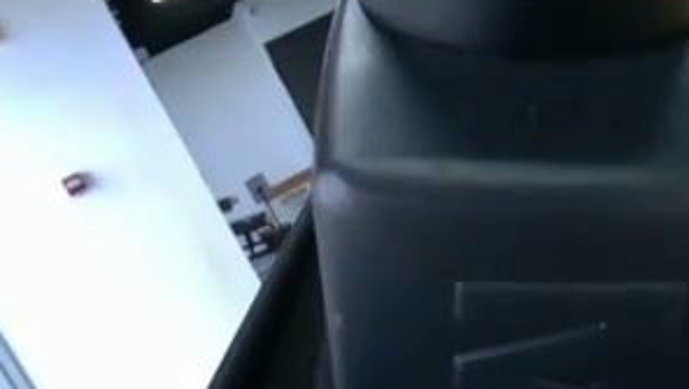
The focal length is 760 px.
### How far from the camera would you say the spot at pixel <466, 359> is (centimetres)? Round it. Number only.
6

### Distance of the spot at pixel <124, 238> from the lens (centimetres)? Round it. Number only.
327

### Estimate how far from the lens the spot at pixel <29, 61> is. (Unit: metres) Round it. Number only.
3.25

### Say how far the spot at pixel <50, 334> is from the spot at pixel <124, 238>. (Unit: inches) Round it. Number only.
20

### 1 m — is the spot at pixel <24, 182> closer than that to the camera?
No.

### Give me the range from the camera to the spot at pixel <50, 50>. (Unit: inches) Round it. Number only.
128

